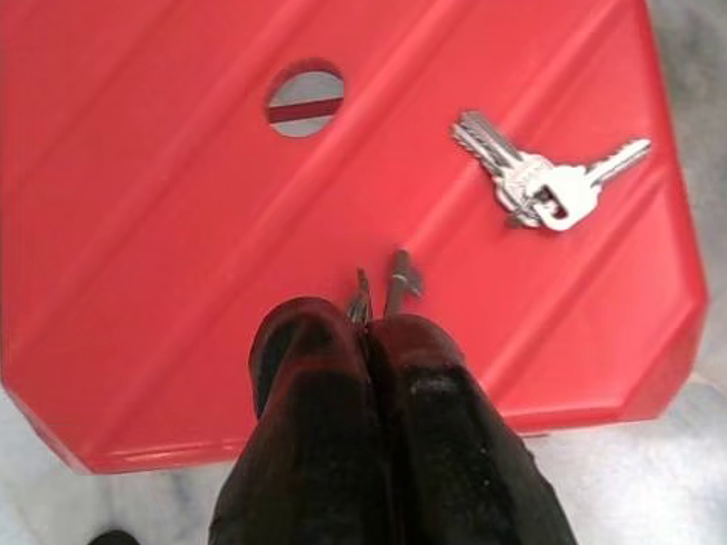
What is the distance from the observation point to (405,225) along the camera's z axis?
0.213 meters

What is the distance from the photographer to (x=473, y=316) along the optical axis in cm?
20.6

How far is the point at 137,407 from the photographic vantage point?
0.214m

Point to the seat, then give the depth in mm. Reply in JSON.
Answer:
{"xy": [160, 228], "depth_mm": 223}

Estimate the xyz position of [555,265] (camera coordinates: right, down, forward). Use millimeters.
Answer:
(63, -2, 206)

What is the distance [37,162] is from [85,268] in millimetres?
48

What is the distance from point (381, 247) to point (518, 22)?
0.095 m

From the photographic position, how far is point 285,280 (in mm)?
214

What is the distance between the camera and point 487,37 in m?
0.224

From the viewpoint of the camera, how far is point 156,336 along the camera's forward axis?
217mm

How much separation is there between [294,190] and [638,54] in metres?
0.128

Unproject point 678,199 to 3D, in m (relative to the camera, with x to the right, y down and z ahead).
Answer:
(0.105, -0.024, 0.209)

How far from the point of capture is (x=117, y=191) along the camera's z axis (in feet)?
0.746

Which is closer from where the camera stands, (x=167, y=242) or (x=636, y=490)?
(x=167, y=242)

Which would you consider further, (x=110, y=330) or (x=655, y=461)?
(x=655, y=461)

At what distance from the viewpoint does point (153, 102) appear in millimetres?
232

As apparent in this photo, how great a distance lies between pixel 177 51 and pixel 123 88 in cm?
2.5

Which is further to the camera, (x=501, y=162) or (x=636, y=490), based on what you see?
(x=636, y=490)
